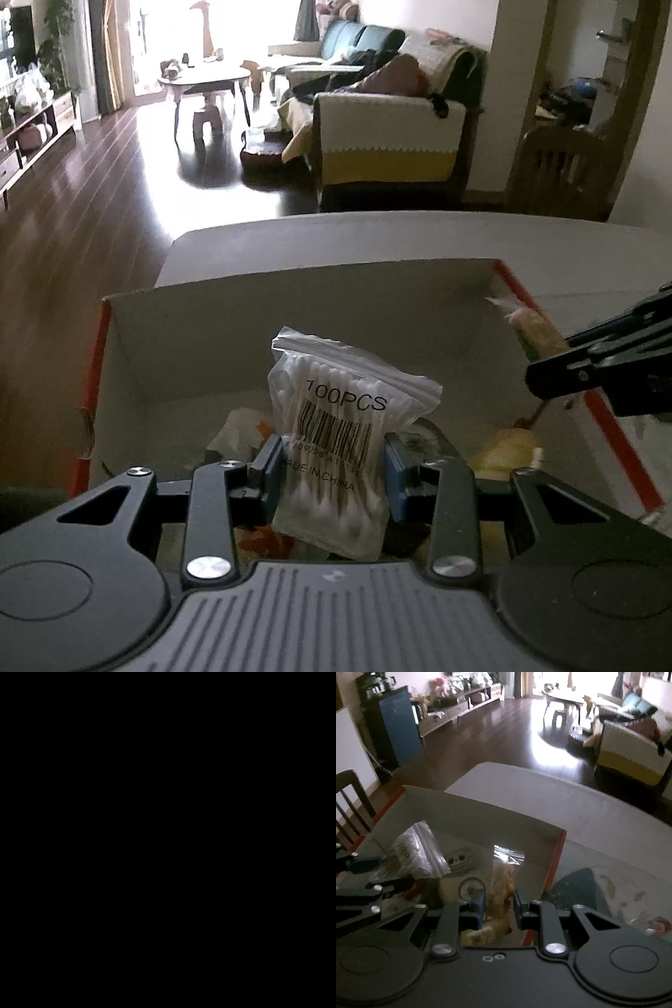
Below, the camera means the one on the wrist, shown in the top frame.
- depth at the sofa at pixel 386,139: 1.75 meters
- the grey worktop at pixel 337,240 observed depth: 0.49 meters
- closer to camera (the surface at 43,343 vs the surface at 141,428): The surface at 141,428
